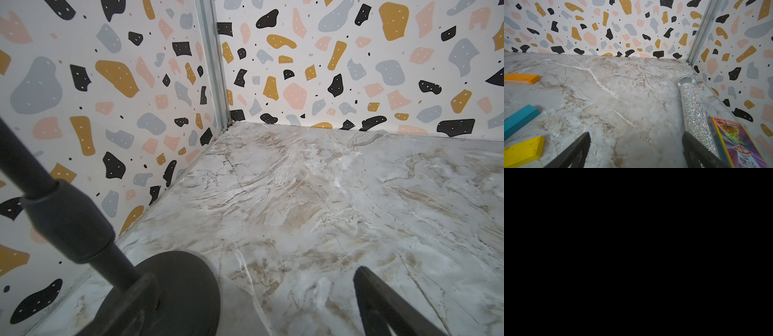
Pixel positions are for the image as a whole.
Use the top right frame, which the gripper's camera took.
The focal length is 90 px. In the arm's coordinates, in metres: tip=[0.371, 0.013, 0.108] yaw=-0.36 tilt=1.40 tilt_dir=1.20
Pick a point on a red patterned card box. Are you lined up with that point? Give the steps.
Red patterned card box: at (736, 142)
Where the gripper would land if it went straight down: (633, 167)
Offset right in the image: about 0.181 m
Offset up in the image: about 0.031 m
Image right, in the arm's axes = (cos(yaw), sin(yaw)) = (cos(-0.36), sin(-0.36)) = (0.936, -0.352)
Image up, in the arm's axes = (-sin(yaw), cos(yaw)) = (0.352, 0.936)
Move = offset right * image right + offset up * image up = 0.181 * (0.936, -0.352) + 0.031 * (0.352, 0.936) = (0.180, -0.035) m
Target = tip + move = (0.371, 0.013) + (0.180, -0.035) = (0.551, -0.022) m
Distance to move = sqrt(0.180^2 + (-0.035)^2) = 0.183 m
Lined up (within 0.02 m)? 0.183 >= 0.02, so no
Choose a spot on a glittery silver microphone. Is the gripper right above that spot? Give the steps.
Glittery silver microphone: at (693, 108)
Where the gripper would land if it went straight down: (633, 167)
Offset right in the image: about 0.123 m
Offset up in the image: about 0.085 m
Image right, in the arm's axes = (cos(yaw), sin(yaw)) = (cos(-0.36), sin(-0.36)) = (0.936, -0.352)
Image up, in the arm's axes = (-sin(yaw), cos(yaw)) = (0.352, 0.936)
Move = offset right * image right + offset up * image up = 0.123 * (0.936, -0.352) + 0.085 * (0.352, 0.936) = (0.145, 0.036) m
Target = tip + move = (0.371, 0.013) + (0.145, 0.036) = (0.516, 0.049) m
Distance to move = sqrt(0.145^2 + 0.036^2) = 0.149 m
Lined up (within 0.02 m)? 0.149 >= 0.02, so no
